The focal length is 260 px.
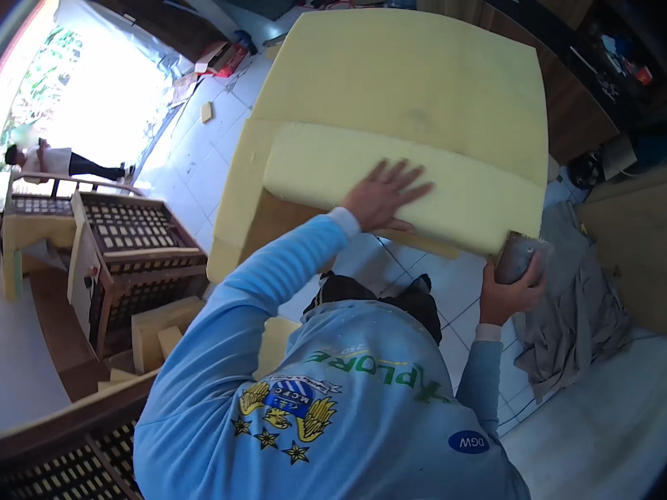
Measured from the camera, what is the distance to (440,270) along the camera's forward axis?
4.365 feet

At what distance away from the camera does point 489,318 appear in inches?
16.71

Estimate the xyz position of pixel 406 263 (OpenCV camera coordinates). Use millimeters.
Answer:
(398, 72, 1367)

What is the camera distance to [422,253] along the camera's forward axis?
4.415 feet

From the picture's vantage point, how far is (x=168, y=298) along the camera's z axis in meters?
1.671

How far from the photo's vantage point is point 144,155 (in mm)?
2106

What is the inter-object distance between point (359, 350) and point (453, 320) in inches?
48.14

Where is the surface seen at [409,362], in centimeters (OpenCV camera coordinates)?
(9.3, 13.7, 28.2)

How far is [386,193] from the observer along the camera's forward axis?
1.451 ft

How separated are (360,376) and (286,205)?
602mm

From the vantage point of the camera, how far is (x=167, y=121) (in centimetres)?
200.4

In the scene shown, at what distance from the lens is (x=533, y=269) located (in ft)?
1.235

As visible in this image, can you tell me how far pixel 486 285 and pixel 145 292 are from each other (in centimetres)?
186.0

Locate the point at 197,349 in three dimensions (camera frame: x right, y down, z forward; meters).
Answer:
(-0.137, 0.100, 0.218)

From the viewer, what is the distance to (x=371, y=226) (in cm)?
48.2
